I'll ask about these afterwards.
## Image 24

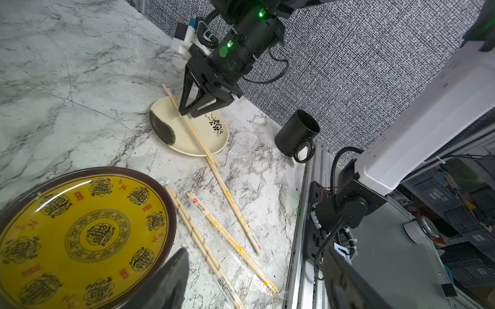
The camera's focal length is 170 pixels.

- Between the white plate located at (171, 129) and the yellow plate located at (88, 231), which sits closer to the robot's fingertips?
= yellow plate
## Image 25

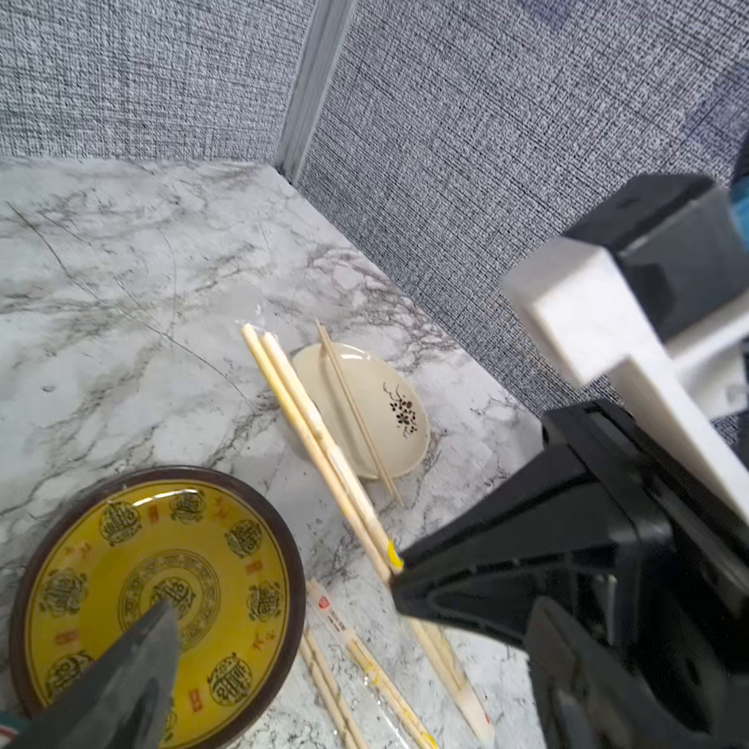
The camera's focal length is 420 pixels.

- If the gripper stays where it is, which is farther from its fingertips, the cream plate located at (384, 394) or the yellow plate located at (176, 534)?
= cream plate
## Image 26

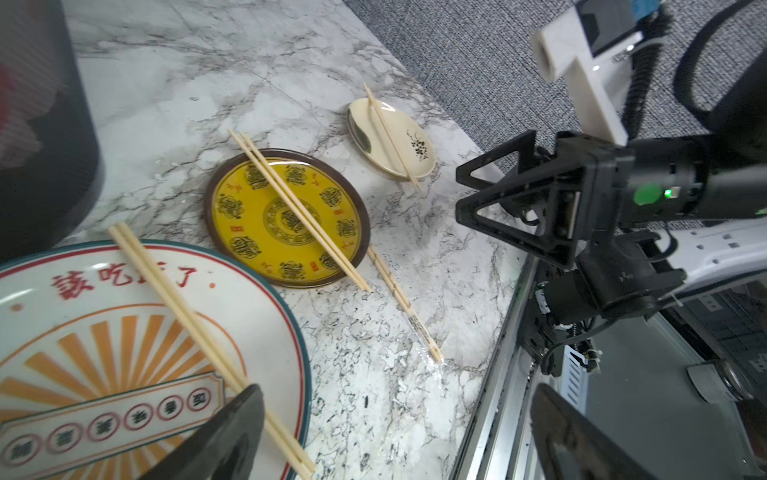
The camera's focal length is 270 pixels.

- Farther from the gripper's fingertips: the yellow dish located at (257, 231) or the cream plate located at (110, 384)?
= yellow dish
